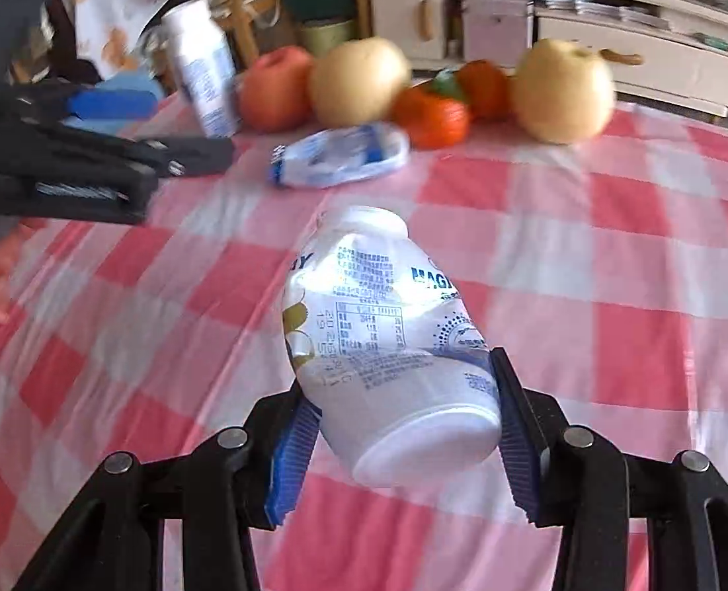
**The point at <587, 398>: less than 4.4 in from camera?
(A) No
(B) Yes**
A

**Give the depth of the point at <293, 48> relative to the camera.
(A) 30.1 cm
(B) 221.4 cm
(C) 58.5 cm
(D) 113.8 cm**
A

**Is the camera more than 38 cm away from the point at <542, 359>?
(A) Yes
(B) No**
B

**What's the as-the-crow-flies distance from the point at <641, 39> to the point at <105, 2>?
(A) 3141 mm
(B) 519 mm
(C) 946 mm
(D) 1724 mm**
D

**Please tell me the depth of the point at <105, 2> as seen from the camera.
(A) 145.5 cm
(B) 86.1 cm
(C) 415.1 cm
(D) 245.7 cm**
B

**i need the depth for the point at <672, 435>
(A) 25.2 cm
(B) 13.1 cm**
B

